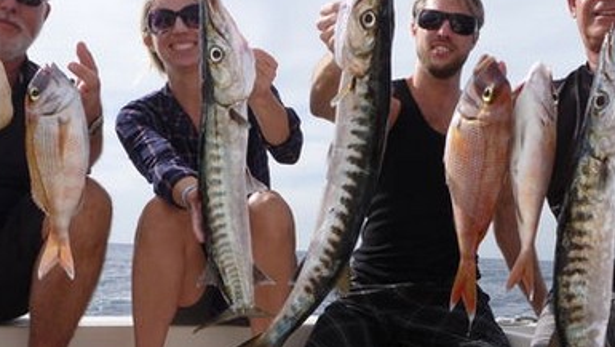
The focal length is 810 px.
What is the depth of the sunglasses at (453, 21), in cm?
195.0
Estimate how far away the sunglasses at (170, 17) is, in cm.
198.0
